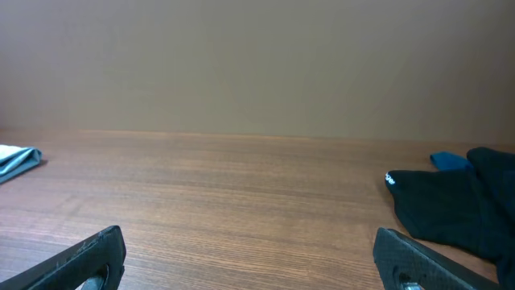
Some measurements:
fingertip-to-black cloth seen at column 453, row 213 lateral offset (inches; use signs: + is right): 10.2
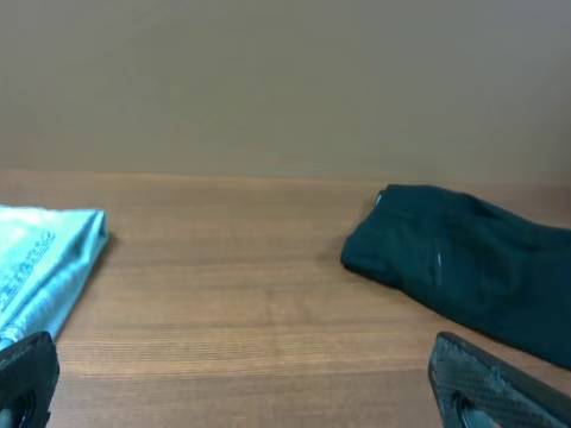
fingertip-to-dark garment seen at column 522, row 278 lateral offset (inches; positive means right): 10.5
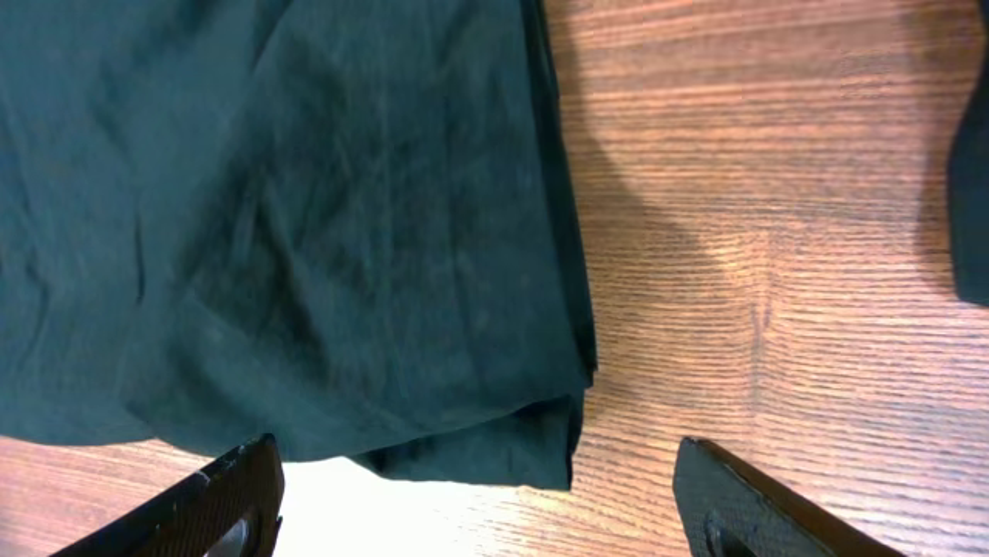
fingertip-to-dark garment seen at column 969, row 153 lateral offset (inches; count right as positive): 4.8
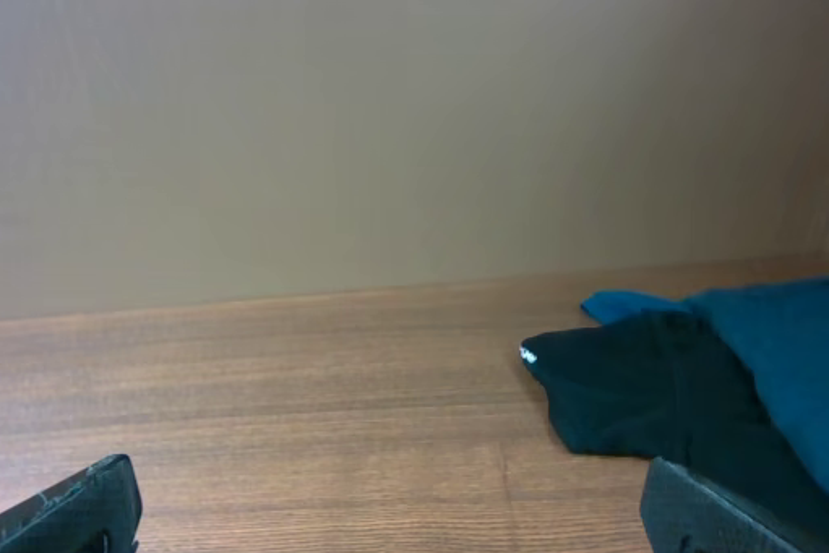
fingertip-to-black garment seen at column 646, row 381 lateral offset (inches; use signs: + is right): 7.2
